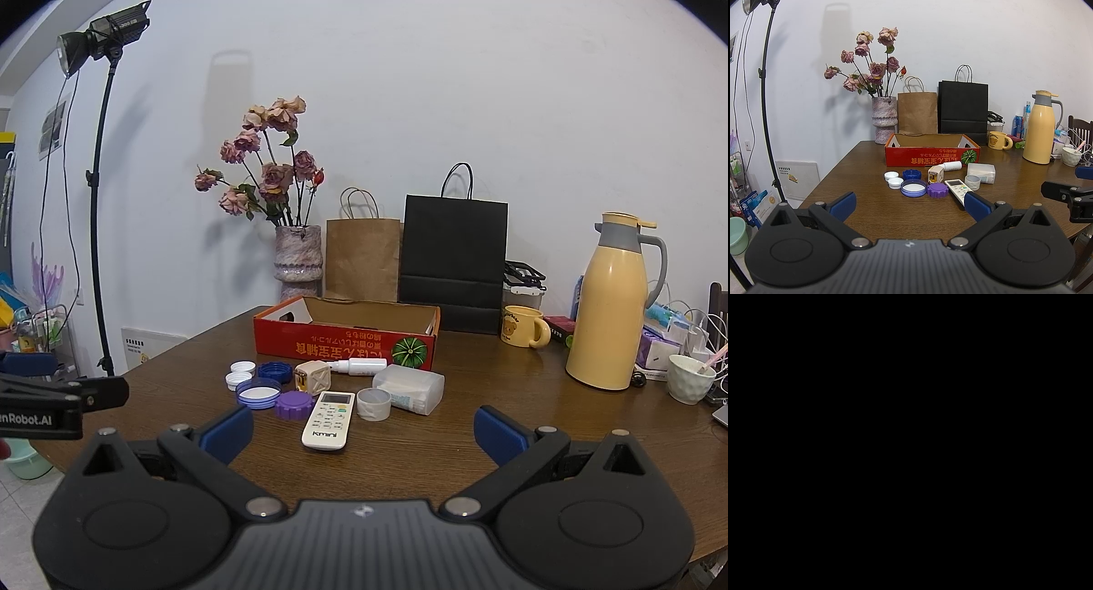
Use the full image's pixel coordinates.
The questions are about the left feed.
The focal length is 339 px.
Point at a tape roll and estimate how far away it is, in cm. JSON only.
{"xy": [374, 403], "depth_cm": 43.3}
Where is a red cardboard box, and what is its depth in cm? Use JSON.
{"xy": [345, 348], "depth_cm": 57.7}
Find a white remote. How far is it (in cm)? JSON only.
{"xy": [328, 420], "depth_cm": 37.7}
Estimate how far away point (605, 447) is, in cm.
6.8
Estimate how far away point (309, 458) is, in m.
0.342
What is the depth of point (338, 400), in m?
0.441
